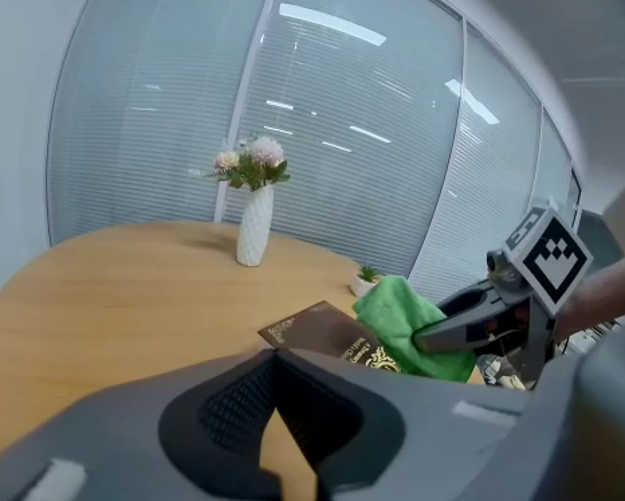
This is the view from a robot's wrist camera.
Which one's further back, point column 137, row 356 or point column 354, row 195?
Point column 354, row 195
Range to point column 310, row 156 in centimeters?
84.1 cm
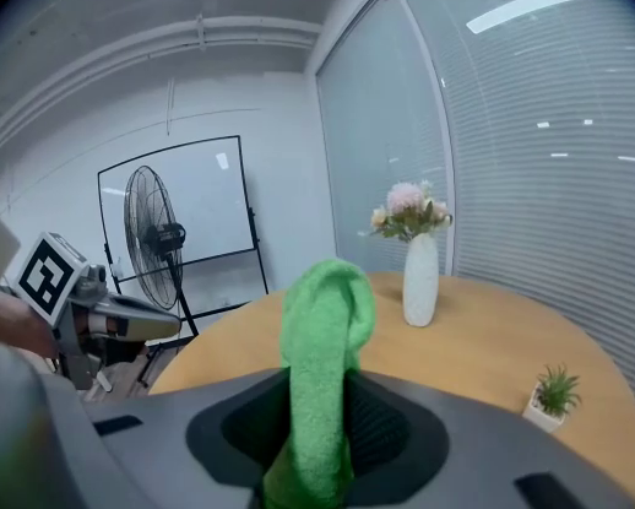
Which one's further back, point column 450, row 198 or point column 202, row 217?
Point column 202, row 217
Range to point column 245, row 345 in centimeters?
37.1 cm
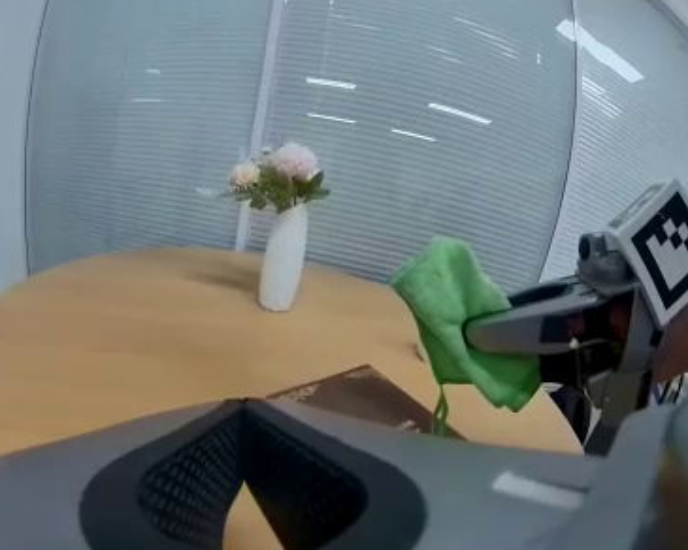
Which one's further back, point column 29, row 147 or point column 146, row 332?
Point column 29, row 147
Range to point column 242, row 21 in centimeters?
69.8 cm
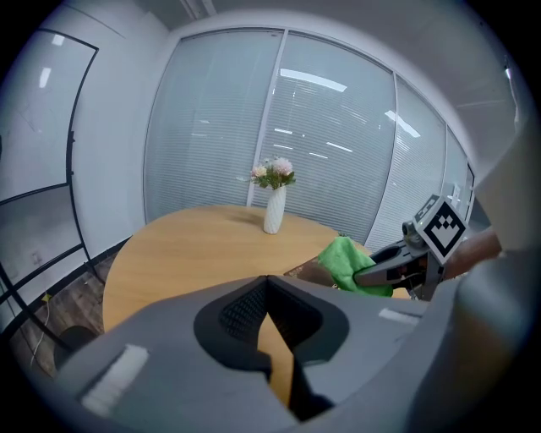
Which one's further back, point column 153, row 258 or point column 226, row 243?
Point column 226, row 243
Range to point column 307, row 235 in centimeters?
59.1 cm
